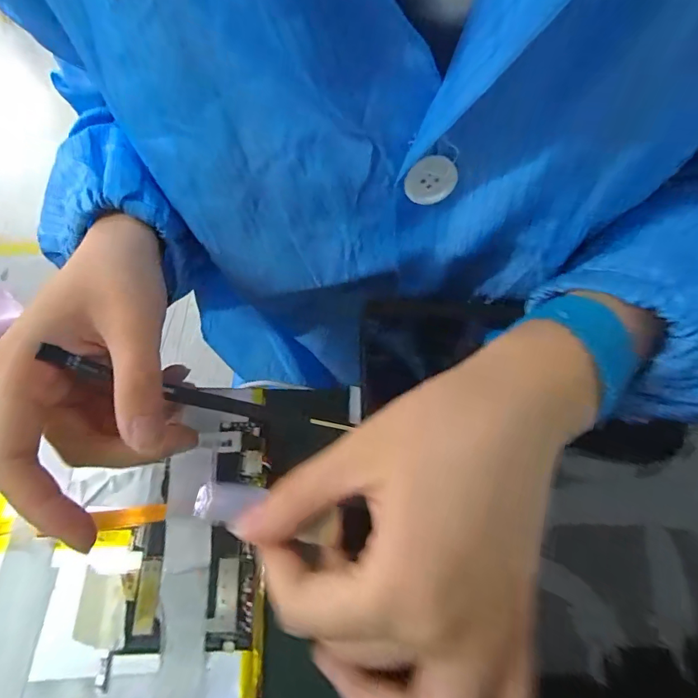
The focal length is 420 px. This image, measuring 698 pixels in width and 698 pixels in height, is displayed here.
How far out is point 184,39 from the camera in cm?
13.8

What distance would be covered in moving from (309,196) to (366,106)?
51mm

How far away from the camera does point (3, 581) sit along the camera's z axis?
0.586 feet

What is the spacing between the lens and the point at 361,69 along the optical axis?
0.421 feet

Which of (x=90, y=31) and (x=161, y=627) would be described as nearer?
(x=90, y=31)

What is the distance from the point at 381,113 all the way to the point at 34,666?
0.247 m

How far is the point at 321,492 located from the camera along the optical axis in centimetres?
13.7

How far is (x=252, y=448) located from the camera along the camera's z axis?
20.8 centimetres

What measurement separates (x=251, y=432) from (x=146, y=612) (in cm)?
8.3

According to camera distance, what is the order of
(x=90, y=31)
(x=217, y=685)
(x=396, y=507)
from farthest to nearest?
1. (x=217, y=685)
2. (x=90, y=31)
3. (x=396, y=507)

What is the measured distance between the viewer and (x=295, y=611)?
0.129 metres

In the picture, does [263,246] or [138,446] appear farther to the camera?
[263,246]

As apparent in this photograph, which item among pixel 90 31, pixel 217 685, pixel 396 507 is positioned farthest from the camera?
pixel 217 685

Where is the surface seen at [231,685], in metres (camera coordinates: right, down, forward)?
(-0.046, 0.130, 0.170)

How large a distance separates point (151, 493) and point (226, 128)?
0.543 ft

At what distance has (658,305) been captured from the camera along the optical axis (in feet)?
0.499

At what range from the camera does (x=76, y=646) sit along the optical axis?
172 millimetres

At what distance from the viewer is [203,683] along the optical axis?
0.169 m

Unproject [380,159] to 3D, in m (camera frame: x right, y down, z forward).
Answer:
(0.012, -0.073, 0.156)

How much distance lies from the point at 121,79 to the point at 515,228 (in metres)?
0.170

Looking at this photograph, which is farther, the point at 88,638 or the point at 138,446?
the point at 88,638

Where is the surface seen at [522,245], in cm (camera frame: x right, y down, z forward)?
(7.1, -4.3, 17.6)

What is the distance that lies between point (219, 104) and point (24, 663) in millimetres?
234
